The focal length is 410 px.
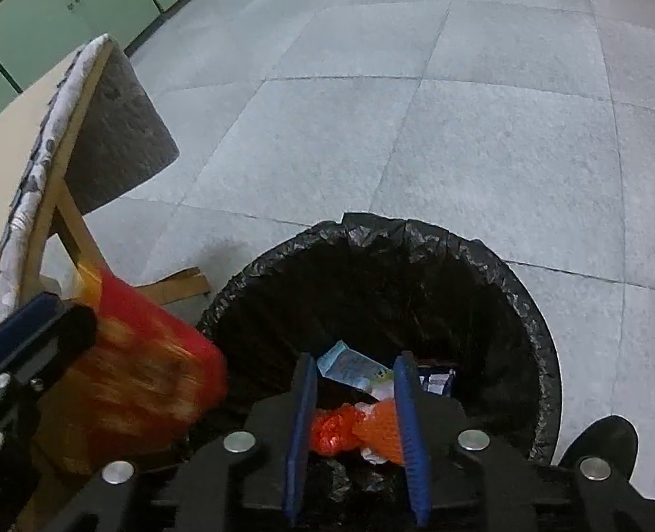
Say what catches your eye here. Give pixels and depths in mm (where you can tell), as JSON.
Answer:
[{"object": "tiled floor", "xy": [486, 74], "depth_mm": 877}, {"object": "orange net", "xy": [379, 427]}, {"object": "black-lined bin", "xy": [486, 272], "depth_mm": 323}, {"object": "pale blue wrapper", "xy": [347, 362], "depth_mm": 485}]

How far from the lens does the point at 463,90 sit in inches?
34.18

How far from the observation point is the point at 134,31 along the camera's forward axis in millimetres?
1728

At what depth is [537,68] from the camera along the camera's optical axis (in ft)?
2.754

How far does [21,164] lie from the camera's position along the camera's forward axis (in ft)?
0.860

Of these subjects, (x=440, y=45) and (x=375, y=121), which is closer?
(x=375, y=121)

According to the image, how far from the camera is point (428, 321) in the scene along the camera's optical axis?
0.413m

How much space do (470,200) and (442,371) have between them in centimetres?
37.0

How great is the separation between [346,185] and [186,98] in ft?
2.622

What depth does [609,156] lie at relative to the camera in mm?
661

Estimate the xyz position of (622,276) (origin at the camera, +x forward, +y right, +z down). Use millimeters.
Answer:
(547, 491, 21)

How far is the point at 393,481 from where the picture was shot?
0.454 m

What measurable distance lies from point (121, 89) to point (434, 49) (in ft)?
2.774

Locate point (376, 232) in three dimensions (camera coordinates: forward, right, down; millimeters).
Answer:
(369, 44, -31)

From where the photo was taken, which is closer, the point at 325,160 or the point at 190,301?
the point at 190,301

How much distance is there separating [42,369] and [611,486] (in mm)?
162

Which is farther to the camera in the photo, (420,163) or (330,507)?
(420,163)

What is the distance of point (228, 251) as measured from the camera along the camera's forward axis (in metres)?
0.829
